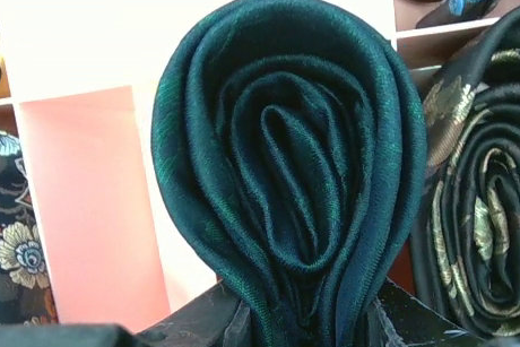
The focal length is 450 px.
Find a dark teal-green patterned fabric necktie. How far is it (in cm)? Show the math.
Pixel: (289, 157)
Edge pixels: (162, 192), (400, 248)
Size in the image = √((400 − 162)² + (248 − 192)²) = 244 px
Actual size ≈ 5.4 cm
Depth = focal length × actual size ÷ size in the image = 450 × 5.4 ÷ 244 = 10.0 cm
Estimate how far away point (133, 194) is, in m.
0.19
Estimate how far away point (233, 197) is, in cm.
10.1
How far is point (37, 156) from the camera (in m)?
0.14
